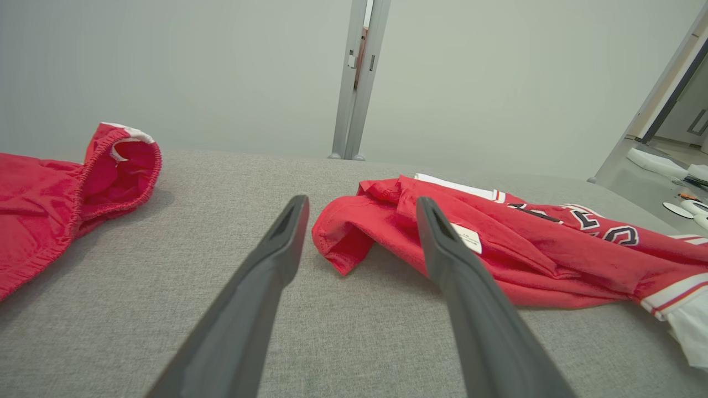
camera distance: the spot at pixel (115, 136) less than the spot at pixel (278, 110)?
A) Yes
B) No
Answer: A
Is the spot at pixel (188, 155) more in the foreground than the spot at pixel (470, 176)?
A) No
B) Yes
Answer: B
What is the Euclidean distance between the spot at pixel (378, 153) and the spot at pixel (62, 82)?
A) 1.164 m
B) 0.739 m
Answer: B
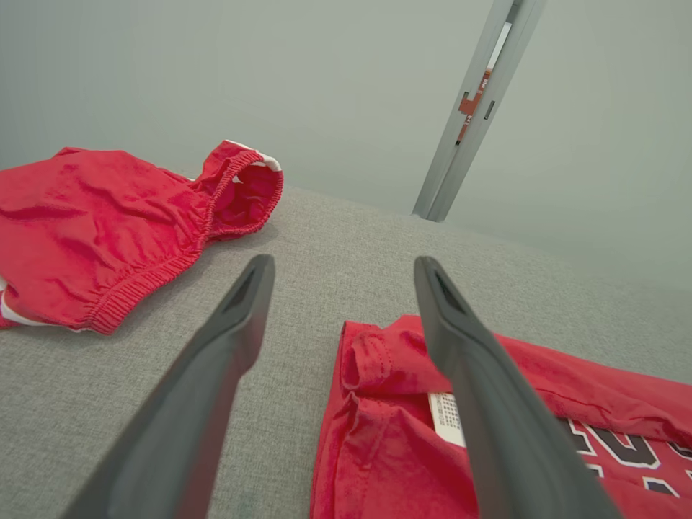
camera distance: the spot at pixel (584, 152) less than the spot at pixel (376, 309)?
A) Yes
B) No
Answer: B
Is the spot at pixel (92, 87) more in the foreground than the spot at pixel (156, 281)?
A) No
B) Yes
Answer: A
What is the Euclidean distance between the spot at pixel (92, 87) and the spot at pixel (156, 281)?
A) 0.671 m
B) 0.397 m
C) 1.919 m
D) 1.135 m
Answer: A
